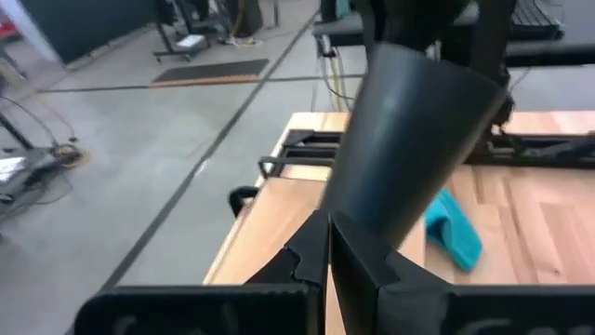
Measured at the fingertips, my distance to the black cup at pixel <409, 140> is 0.073 meters.
